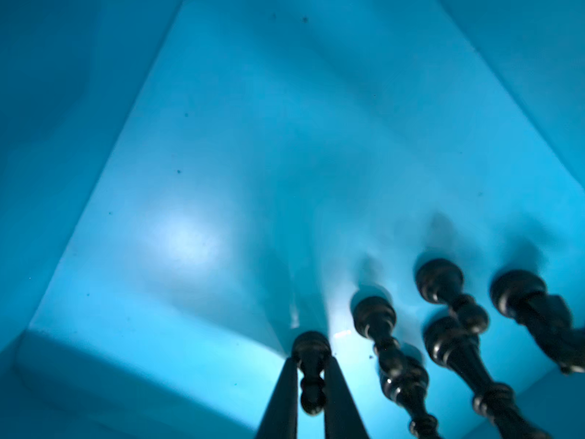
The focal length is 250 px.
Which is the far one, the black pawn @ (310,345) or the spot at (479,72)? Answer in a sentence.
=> Ranking the black pawn @ (310,345) and the spot at (479,72) by depth, the farther comes out as the black pawn @ (310,345).
